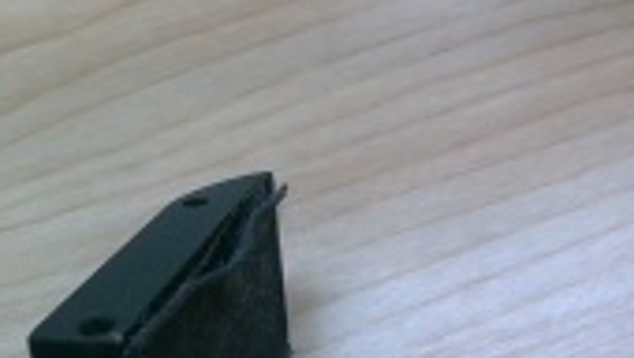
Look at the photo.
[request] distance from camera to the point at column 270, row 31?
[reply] 131 millimeters
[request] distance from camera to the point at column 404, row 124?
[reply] 120 millimeters
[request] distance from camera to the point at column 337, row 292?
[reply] 108 millimeters
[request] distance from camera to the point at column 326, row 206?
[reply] 115 millimeters
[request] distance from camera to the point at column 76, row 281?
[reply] 113 millimeters
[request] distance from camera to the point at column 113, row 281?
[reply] 72 millimeters
